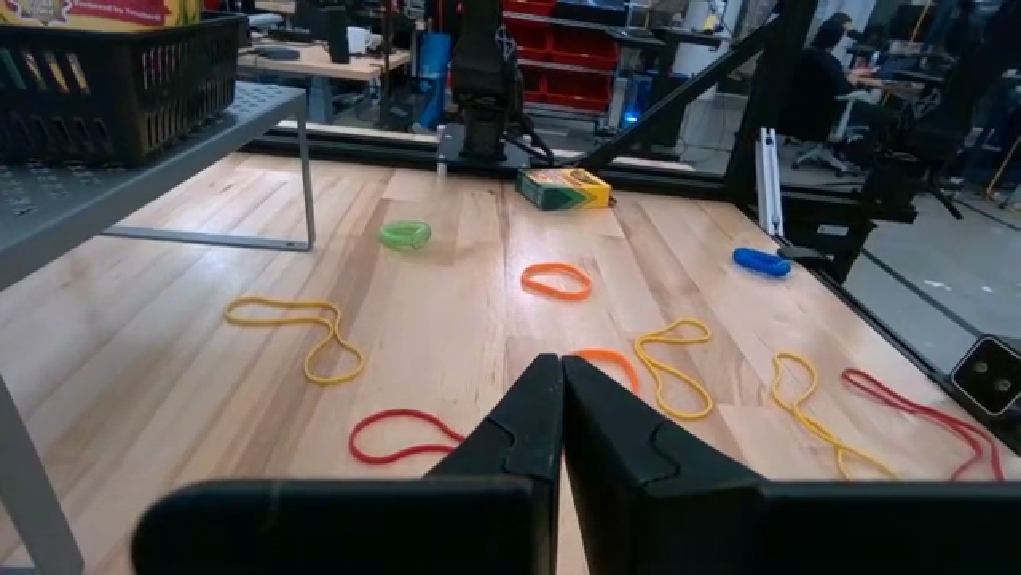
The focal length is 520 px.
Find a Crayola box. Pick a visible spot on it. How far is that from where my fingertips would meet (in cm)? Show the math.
Where the fingertips would meet: at (562, 382), depth ≈ 11.0 cm
Crayola box: at (565, 189), depth ≈ 61.7 cm
Ahead = object depth − fingertip depth = 61.7 − 11.0 = 50.7 cm
Right of the fingertips ≈ 5.0 cm
Down from the fingertips ≈ -14.2 cm
Straight-line distance = √(ahead² + right² + down²) = √(50.7² + 5.0² + (-14.2)²) = 52.9 cm
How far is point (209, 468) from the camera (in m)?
0.254
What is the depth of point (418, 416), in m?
0.301
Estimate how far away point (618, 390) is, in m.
0.086
